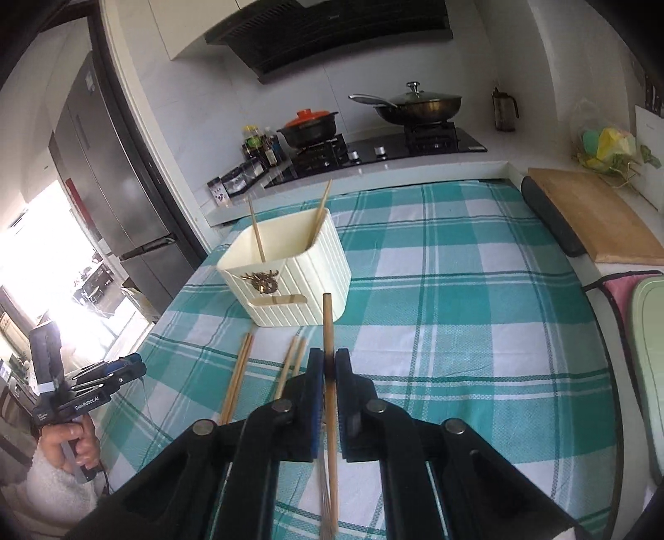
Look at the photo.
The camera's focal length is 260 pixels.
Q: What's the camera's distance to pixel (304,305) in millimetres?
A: 346 mm
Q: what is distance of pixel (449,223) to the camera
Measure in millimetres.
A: 452 mm
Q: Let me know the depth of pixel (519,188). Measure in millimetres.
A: 437 mm
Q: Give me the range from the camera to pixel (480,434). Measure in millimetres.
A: 187 mm
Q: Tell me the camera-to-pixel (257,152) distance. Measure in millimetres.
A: 1078 mm
